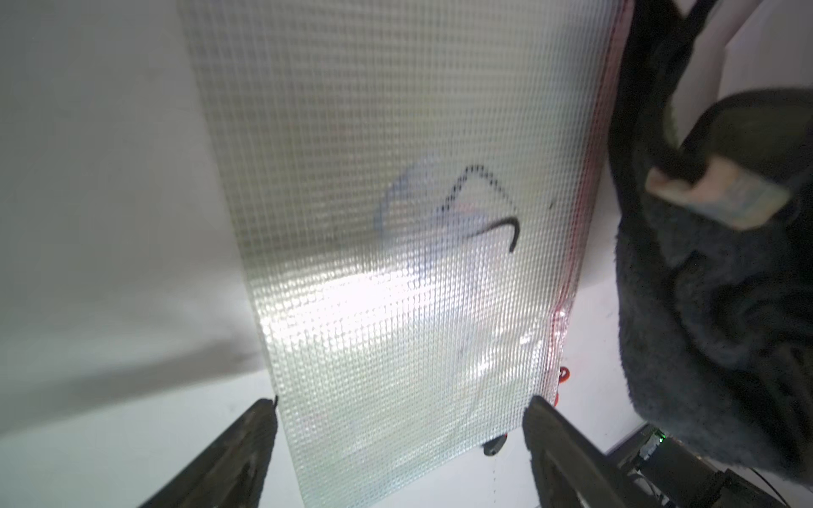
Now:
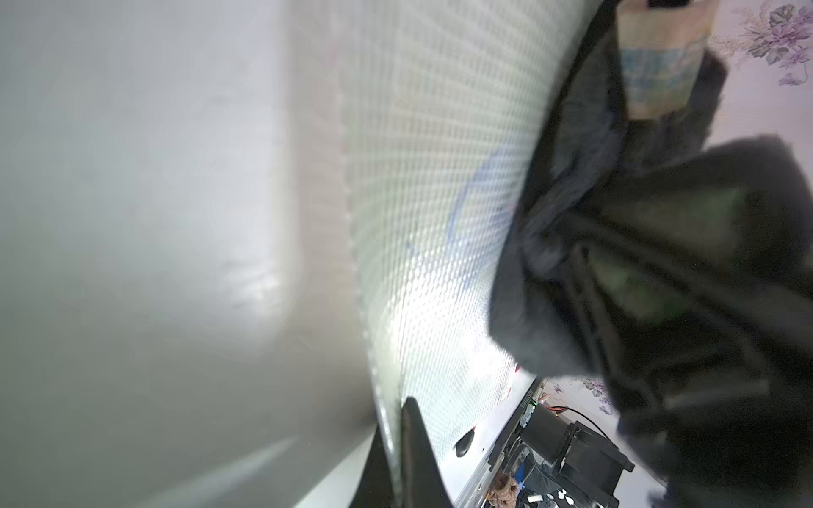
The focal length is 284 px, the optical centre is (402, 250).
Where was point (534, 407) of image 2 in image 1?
[661, 439]
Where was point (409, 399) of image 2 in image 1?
moved
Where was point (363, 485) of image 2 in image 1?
moved
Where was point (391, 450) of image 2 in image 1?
moved
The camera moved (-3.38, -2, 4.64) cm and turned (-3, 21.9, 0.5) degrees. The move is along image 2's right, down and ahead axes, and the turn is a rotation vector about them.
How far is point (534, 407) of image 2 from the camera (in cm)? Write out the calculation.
Match in image 1: (661, 439)
Lens distortion: small, but non-square pixels can throw off triangulation
Estimated depth ≈ 47.2 cm
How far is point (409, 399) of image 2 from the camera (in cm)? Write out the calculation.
Match in image 1: it moved, so can't triangulate
Estimated depth ≈ 8.9 cm
